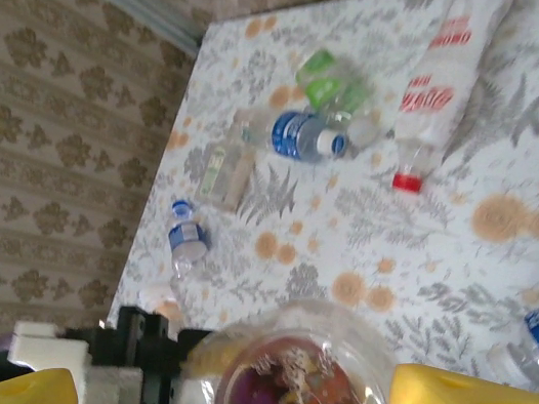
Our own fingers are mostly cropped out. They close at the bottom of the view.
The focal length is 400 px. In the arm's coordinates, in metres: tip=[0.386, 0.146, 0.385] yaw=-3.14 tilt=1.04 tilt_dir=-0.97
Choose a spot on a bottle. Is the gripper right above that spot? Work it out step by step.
Bottle: at (438, 93)
Going straight down, the gripper lands at: (515, 376)
Gap right in the picture ≈ -0.003 m
Gap up in the picture ≈ 0.270 m
Picture right, in the arm's axes = (cos(yaw), sin(yaw)) = (cos(-3.14), sin(-3.14)) = (-1.000, -0.002)
Picture up, in the arm's axes = (-sin(yaw), cos(yaw)) = (0.002, -1.000)
Move = gap right · picture right + gap up · picture up = -0.003 · (-1.000, -0.002) + 0.270 · (0.002, -1.000) = (0.004, -0.270) m
Goal = tip + move = (0.386, 0.146) + (0.004, -0.270) = (0.390, -0.124) m
Distance to move = √(0.004² + (-0.270)²) = 0.270 m
Lined up (within 0.02 m)? 0.270 ≥ 0.02, so no
